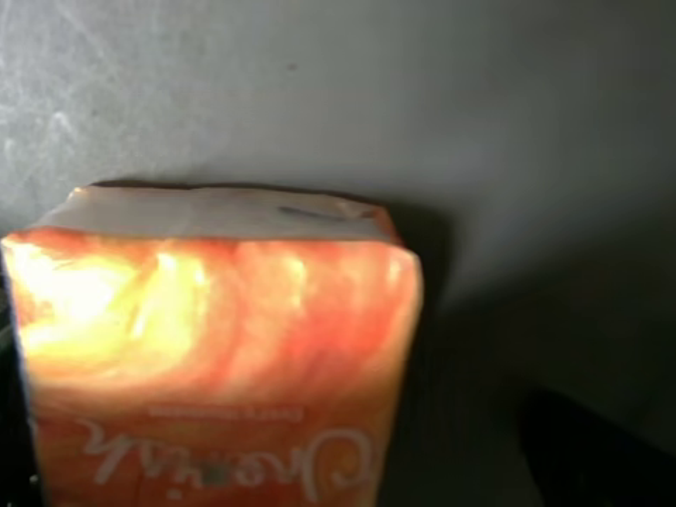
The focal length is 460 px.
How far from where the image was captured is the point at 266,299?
0.06 metres

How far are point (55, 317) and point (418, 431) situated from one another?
7.9cm

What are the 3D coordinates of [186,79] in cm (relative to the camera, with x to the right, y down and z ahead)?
(-2.6, -2.9, 7.5)

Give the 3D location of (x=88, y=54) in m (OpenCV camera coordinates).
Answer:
(-0.041, -0.033, 0.072)

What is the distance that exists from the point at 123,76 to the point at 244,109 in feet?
0.07

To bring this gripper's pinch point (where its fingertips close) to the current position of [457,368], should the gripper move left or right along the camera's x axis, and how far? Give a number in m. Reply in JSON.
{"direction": "right", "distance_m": 0.033}

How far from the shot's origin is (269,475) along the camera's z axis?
0.07m

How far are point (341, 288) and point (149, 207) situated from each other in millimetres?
33

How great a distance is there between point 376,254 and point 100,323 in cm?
3.9

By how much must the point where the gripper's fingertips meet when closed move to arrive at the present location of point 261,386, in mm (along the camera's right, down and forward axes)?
(-3, -15, -30)

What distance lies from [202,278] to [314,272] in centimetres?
1.5

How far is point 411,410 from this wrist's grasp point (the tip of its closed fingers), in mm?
25

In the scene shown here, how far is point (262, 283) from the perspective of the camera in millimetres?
61

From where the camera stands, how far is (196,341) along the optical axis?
6.2 cm

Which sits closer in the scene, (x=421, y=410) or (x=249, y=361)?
(x=249, y=361)

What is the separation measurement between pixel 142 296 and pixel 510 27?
0.07 m

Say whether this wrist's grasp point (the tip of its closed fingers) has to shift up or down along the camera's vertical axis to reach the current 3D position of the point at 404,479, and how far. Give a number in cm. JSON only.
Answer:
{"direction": "down", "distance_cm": 2.0}

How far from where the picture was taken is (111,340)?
6.0cm

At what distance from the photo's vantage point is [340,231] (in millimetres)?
66

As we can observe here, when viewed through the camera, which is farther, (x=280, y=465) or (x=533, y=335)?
(x=533, y=335)

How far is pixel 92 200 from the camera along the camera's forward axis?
72 mm

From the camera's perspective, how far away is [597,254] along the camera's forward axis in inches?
3.59

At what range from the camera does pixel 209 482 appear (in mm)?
68

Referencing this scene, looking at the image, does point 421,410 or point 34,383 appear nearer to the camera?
point 34,383

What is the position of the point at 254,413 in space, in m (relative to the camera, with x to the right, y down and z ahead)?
(-0.012, 0.023, 0.066)
